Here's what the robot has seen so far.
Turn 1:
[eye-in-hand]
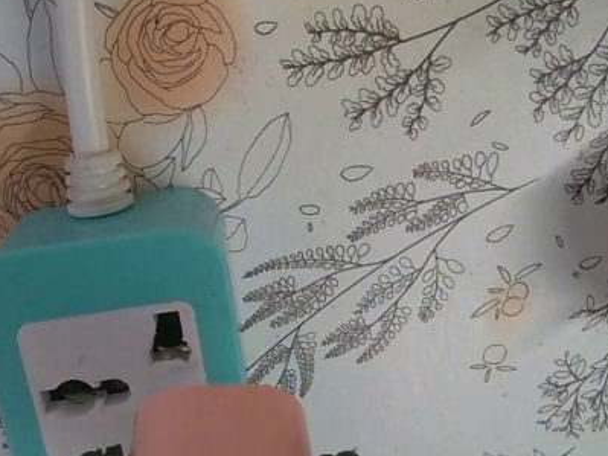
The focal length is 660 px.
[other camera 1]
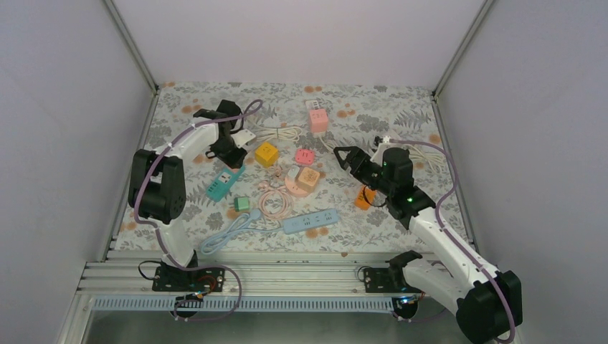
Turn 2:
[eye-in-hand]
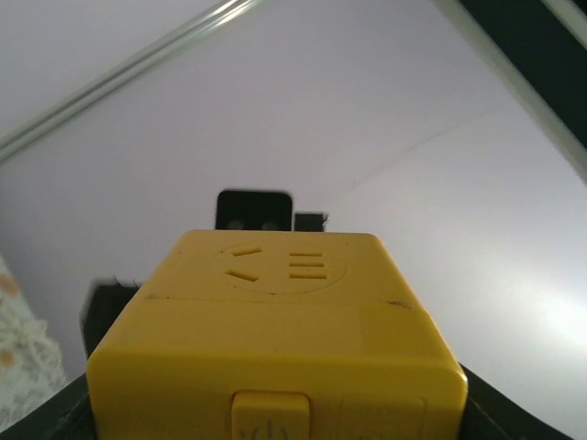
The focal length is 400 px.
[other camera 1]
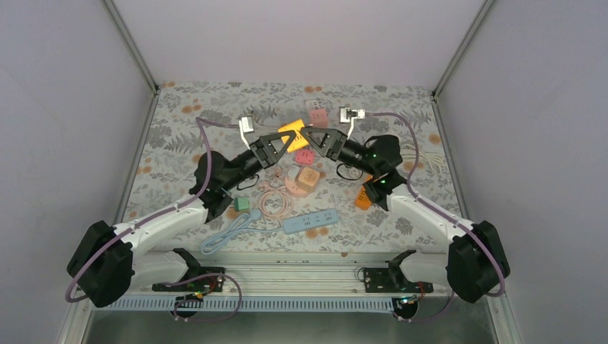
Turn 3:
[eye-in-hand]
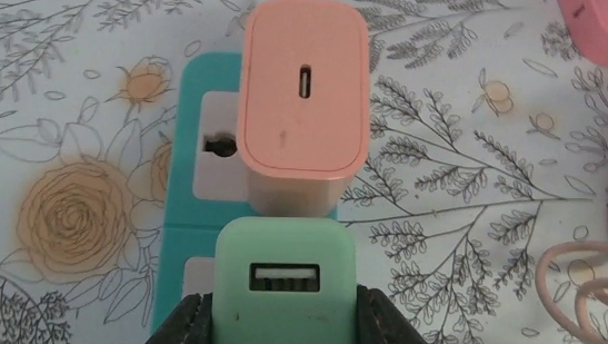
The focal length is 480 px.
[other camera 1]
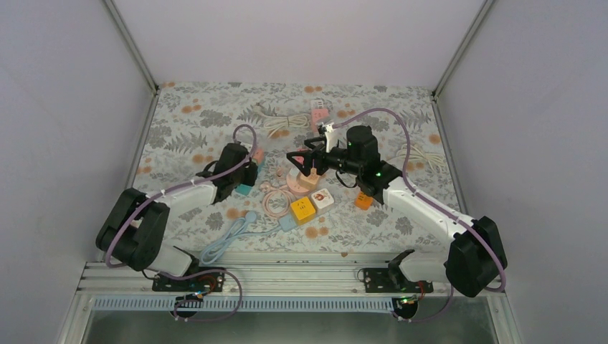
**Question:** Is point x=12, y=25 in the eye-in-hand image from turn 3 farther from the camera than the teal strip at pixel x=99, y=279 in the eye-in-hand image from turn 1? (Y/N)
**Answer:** Y

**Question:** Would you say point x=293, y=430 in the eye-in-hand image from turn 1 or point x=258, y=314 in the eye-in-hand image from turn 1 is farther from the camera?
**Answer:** Point x=258, y=314 in the eye-in-hand image from turn 1

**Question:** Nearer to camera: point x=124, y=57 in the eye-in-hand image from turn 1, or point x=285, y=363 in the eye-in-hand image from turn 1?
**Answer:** Point x=124, y=57 in the eye-in-hand image from turn 1

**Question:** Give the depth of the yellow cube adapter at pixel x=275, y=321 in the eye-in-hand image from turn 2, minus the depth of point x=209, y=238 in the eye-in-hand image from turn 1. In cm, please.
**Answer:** -5.2 cm

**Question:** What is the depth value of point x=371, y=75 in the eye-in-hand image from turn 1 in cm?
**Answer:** 14.5 cm

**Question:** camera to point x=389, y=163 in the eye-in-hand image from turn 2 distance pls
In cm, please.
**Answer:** 74.7 cm

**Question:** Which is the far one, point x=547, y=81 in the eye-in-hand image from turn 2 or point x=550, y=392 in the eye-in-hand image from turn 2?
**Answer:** Point x=547, y=81 in the eye-in-hand image from turn 2

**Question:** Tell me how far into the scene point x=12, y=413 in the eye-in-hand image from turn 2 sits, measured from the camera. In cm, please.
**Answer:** 46.9 cm

